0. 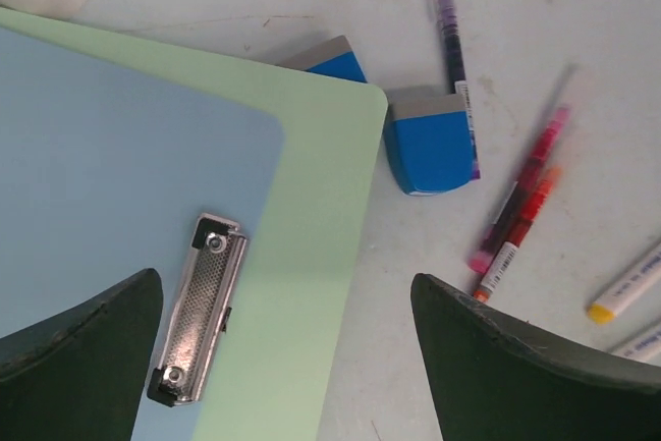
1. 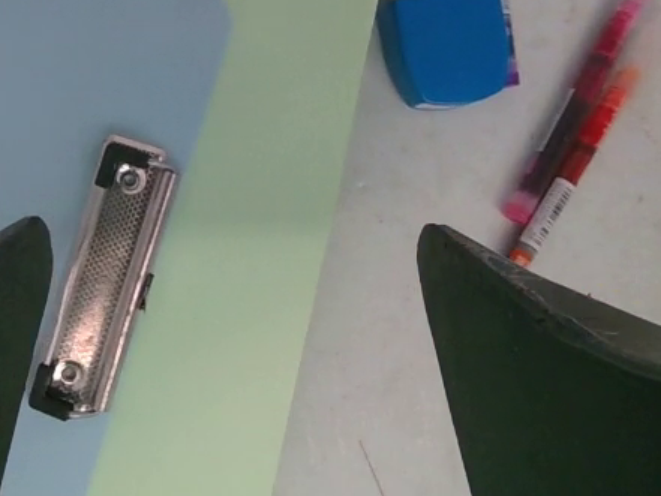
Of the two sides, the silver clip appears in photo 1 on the left.
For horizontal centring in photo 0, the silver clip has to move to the right.
